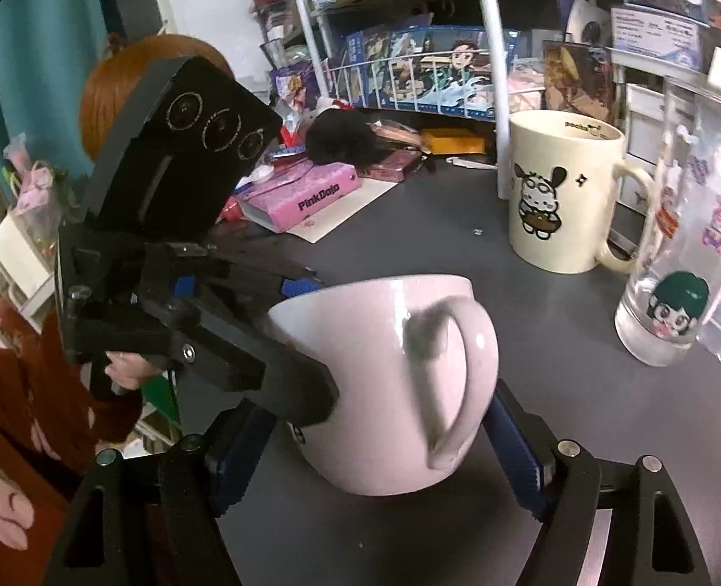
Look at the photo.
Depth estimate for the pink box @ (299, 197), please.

Relative to the camera, the pink box @ (299, 197) sits at a depth of 0.299 m.

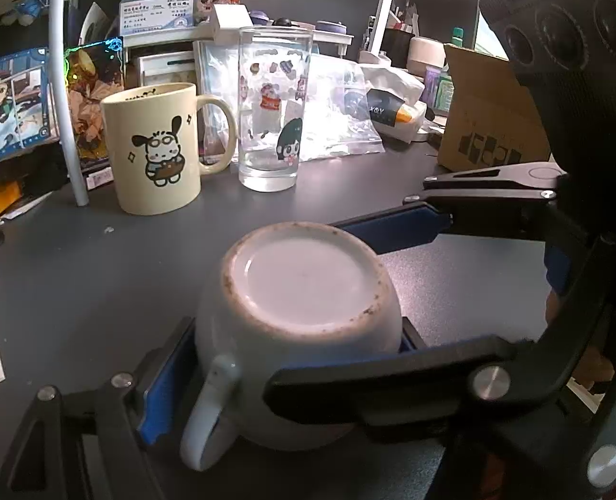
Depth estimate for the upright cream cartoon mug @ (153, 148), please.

Relative to the camera, the upright cream cartoon mug @ (153, 148) sits at a depth of 0.179 m.

